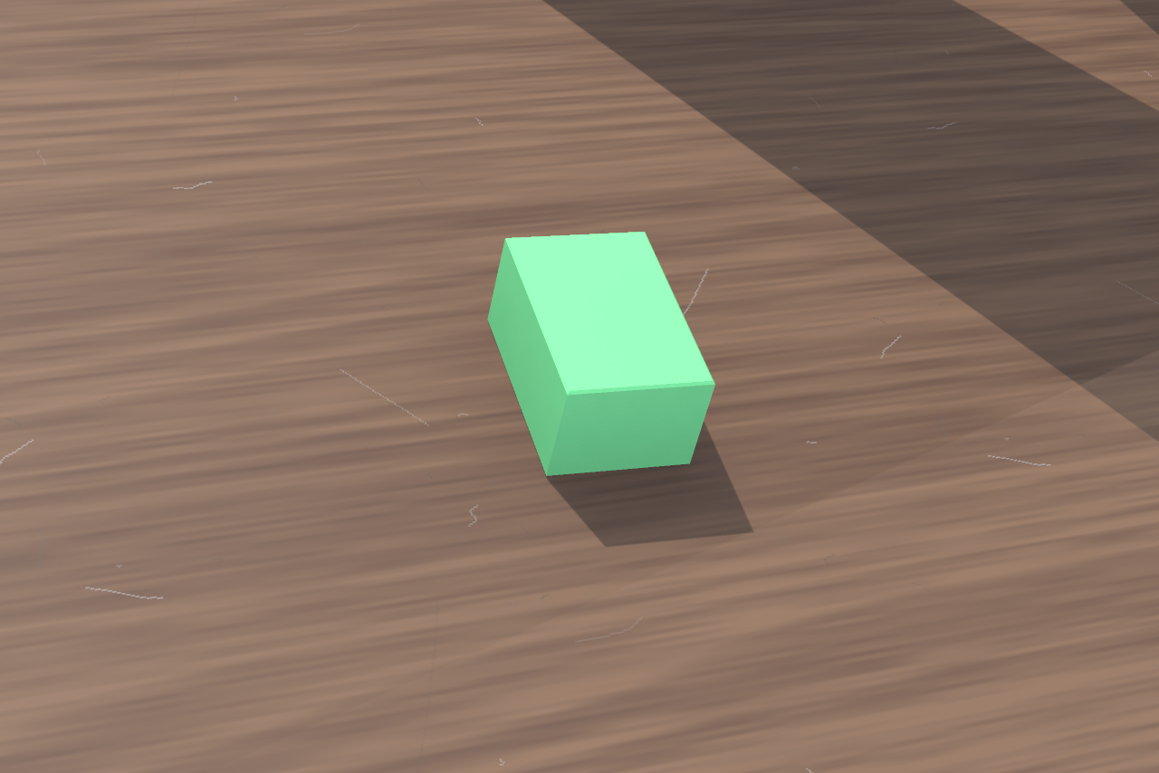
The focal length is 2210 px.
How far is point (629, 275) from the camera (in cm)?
44.2
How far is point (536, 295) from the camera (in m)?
0.43
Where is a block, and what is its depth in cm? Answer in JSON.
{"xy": [598, 353], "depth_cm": 42.4}
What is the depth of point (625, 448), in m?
0.43
